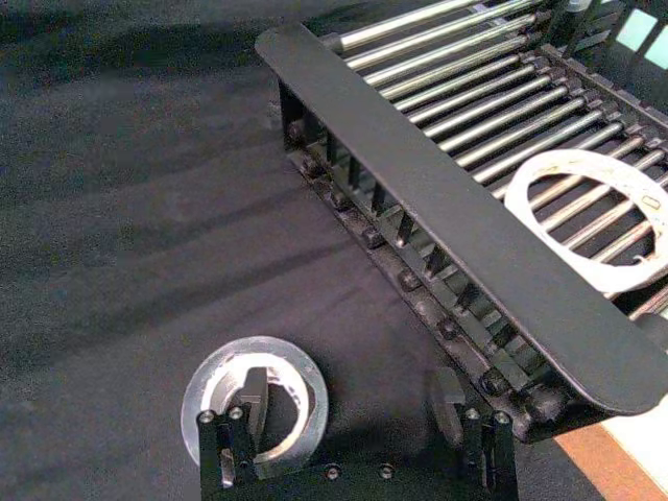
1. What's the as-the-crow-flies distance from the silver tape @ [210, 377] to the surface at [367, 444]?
Looks like 7.5 cm.
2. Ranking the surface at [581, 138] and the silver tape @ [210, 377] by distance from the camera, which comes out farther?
It would be the surface at [581, 138].
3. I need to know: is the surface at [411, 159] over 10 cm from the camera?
Yep
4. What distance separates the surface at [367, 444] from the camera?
I'd estimate 18.1 cm.
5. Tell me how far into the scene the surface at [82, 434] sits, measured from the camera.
That's 18.0 cm.
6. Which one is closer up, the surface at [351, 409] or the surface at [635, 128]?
The surface at [351, 409] is nearer the lens.
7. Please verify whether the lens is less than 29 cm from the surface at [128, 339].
Yep
